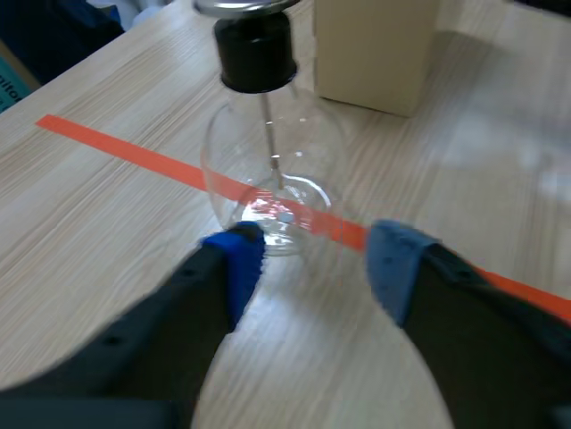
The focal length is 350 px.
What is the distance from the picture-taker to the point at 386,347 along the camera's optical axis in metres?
0.201

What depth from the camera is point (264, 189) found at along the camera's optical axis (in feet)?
0.653

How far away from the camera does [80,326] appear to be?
0.230m

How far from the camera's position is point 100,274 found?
0.253 m

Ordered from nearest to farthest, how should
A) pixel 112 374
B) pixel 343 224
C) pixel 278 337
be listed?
pixel 112 374
pixel 278 337
pixel 343 224

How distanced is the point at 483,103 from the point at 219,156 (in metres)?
0.261

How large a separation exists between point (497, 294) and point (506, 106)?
0.296 metres

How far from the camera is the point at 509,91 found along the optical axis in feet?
1.066

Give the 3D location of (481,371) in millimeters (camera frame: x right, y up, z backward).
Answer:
(47, -36, -85)

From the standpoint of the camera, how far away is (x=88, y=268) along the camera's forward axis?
0.257 metres

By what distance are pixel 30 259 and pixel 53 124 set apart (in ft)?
0.598

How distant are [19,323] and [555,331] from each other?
0.293 metres

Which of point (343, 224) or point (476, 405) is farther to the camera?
point (343, 224)

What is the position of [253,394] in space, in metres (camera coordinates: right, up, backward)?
(-0.019, -0.096, -0.194)

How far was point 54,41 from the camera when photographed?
463 millimetres

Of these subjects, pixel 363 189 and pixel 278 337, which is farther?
pixel 363 189

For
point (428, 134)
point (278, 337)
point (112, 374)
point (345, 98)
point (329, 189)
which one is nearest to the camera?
point (112, 374)

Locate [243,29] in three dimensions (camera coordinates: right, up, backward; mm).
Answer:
(-19, 81, -145)

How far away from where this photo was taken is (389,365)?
195 millimetres

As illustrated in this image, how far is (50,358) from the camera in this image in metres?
0.219

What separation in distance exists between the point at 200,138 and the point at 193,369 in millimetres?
271

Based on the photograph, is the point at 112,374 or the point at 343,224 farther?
the point at 343,224
